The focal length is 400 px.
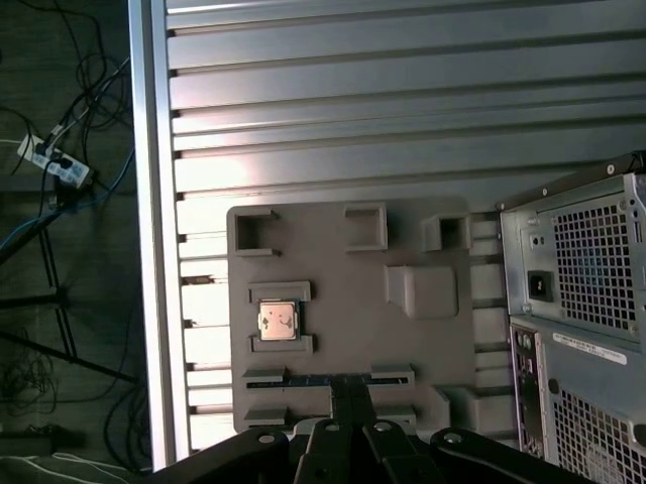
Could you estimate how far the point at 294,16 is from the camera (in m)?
0.378

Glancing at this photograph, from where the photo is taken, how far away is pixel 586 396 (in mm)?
247

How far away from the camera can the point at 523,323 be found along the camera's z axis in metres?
0.327

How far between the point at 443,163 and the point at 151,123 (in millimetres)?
277

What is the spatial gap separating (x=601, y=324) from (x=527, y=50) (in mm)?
263

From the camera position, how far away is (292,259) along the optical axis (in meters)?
0.362

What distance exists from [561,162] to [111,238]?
1.225 m

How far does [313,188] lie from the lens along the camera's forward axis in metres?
0.371

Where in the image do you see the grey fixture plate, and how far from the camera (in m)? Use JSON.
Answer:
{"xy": [333, 263], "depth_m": 0.361}

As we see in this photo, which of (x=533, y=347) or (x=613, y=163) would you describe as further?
(x=533, y=347)

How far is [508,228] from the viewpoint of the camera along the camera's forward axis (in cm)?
35.5

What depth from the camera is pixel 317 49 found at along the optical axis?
14.79 inches

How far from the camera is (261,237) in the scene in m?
0.364

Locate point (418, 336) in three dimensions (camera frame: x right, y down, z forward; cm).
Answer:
(8.5, 8.0, 35.7)

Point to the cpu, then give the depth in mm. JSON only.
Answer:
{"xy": [278, 321], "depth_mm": 347}

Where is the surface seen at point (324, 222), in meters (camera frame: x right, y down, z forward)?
(0.001, -0.023, 0.363)

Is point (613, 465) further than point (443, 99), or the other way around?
point (443, 99)

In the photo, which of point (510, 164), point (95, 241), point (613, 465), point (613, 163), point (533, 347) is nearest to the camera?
point (613, 163)

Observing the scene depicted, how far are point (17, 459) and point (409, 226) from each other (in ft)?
4.879
